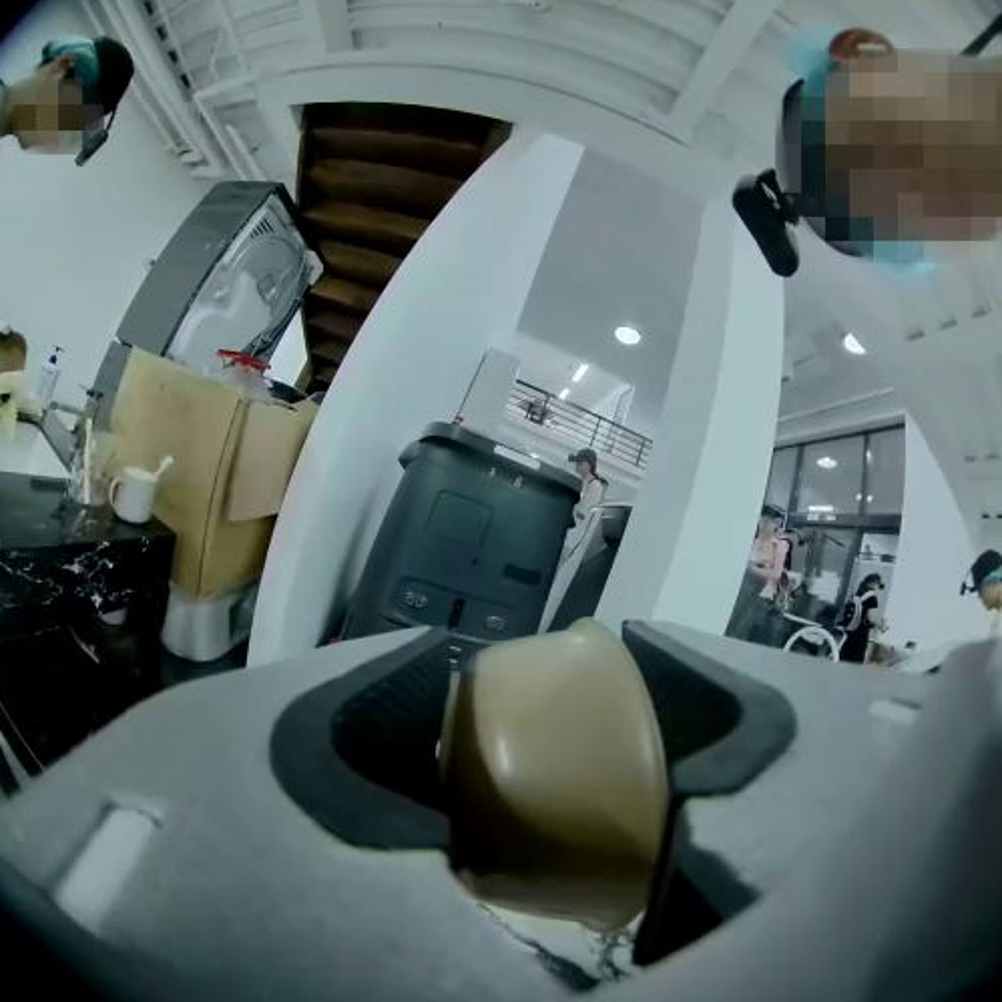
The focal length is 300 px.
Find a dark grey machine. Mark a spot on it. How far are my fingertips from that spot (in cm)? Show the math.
Where the fingertips would meet: at (557, 620), depth ≈ 11.0 cm
Dark grey machine: at (466, 551), depth ≈ 80.1 cm
Forward = object depth - fingertip depth = 80.1 - 11.0 = 69.1 cm
Right of the fingertips ≈ -19.9 cm
Down from the fingertips ≈ 13.6 cm
Distance = √(forward² + right² + down²) = √(69.1² + (-19.9)² + 13.6²) = 73.2 cm
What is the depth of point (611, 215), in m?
3.186
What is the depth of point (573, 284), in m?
4.423
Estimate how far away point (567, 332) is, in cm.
540.4
